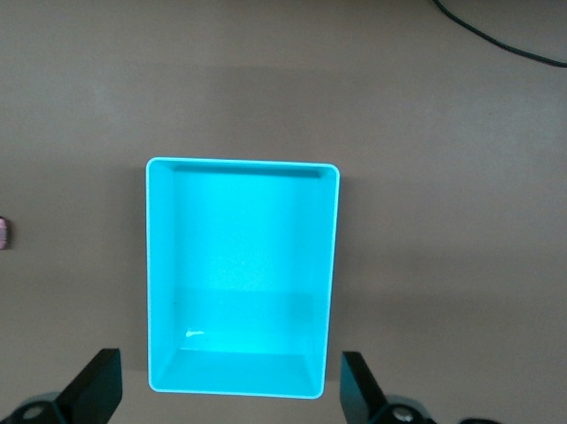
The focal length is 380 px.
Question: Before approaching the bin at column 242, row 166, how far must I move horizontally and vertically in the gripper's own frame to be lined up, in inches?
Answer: 0.3 in left, then 3.8 in up

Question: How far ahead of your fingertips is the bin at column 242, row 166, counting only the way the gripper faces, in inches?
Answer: approx. 14.0 in

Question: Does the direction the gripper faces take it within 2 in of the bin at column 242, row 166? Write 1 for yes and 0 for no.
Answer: 0

